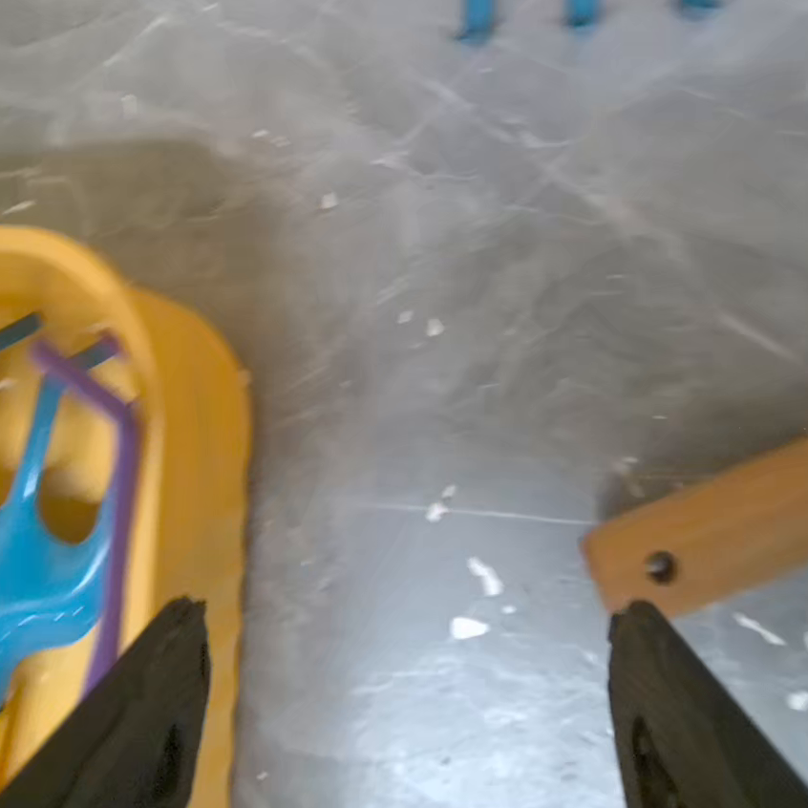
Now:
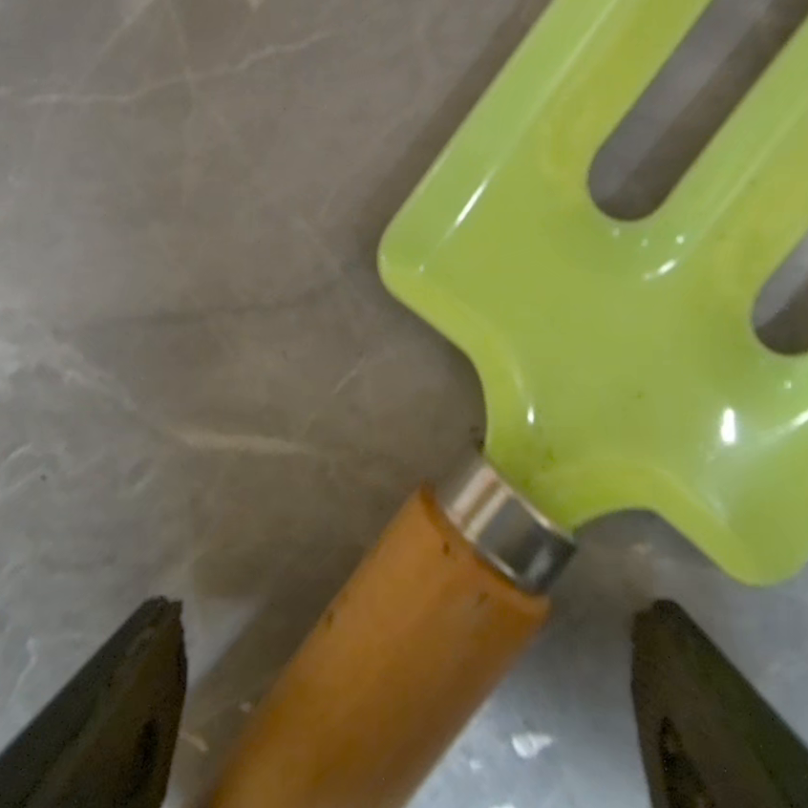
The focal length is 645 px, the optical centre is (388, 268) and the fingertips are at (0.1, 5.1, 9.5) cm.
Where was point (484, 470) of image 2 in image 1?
out of view
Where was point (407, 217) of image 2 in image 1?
out of view
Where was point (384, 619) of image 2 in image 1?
out of view
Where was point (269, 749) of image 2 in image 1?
[765, 477]
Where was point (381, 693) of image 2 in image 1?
out of view
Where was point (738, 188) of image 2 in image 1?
out of view
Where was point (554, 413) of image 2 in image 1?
out of view
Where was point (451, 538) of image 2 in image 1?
out of view
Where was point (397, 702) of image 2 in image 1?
out of view
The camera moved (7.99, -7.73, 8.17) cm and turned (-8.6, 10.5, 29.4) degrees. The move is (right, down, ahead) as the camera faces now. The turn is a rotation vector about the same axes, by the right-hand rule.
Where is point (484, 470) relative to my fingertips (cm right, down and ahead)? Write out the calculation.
Match in image 1: out of view, so can't triangulate
Depth ≈ 8.6 cm
Right of the camera ≈ 1.3 cm
Down from the camera ≈ 2.5 cm
Offset = (right, down, depth) - fingertips = (1.3, 2.5, 8.6) - (0.1, 5.1, 9.5) = (1.2, -2.6, -0.9) cm
Between the fingers? no
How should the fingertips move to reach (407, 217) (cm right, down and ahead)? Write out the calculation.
Match in image 1: out of view, so can't triangulate
Depth ≈ 9.1 cm
Right of the camera = (x - centre x) × depth / focal length = (407 - 388) × 9.1 / 645 = 0.3 cm
Down from the camera = (y - centre y) × depth / focal length = (217 - 268) × 9.1 / 645 = -0.7 cm
Offset = (right, down, depth) - fingertips = (0.3, -0.7, 9.1) - (0.1, 5.1, 9.5) = (0.2, -5.8, -0.4) cm
Between the fingers? no
